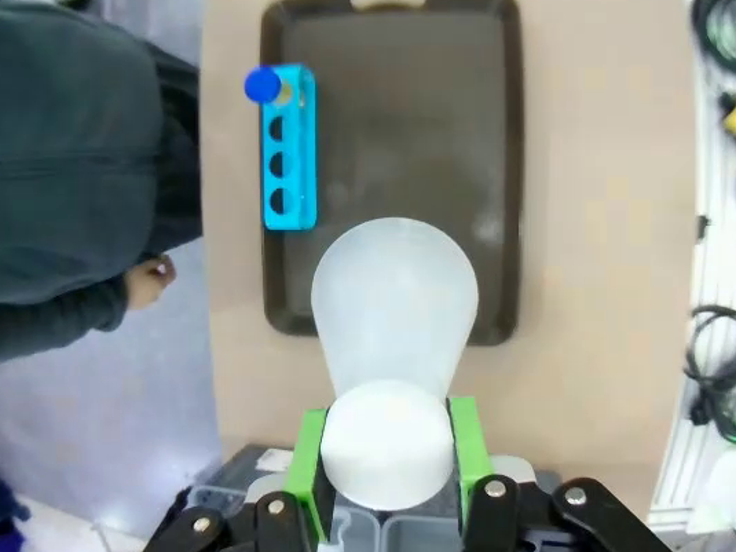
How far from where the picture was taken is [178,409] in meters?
1.72

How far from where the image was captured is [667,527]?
2.258 ft

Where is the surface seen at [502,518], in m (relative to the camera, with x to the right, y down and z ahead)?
(0.029, 0.050, 0.094)

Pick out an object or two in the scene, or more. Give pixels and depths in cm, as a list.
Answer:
- flask (396, 303): 19.2 cm
- tray (439, 123): 52.6 cm

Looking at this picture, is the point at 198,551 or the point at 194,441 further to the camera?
the point at 194,441

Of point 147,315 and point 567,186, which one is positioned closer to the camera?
point 567,186

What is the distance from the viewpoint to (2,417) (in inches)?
76.89

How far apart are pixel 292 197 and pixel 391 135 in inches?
5.13

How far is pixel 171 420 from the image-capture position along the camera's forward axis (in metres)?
1.74

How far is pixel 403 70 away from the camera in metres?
0.52

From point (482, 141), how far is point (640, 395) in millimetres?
358

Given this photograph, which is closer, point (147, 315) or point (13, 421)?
point (147, 315)

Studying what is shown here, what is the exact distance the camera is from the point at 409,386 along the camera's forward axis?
13.3cm

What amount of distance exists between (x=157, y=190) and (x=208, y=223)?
0.12 meters

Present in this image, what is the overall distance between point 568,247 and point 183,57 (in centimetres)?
145.5

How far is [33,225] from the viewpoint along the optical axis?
441 mm

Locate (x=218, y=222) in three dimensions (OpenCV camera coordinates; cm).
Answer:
(-18.3, -6.7, 59.1)

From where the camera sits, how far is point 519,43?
474mm
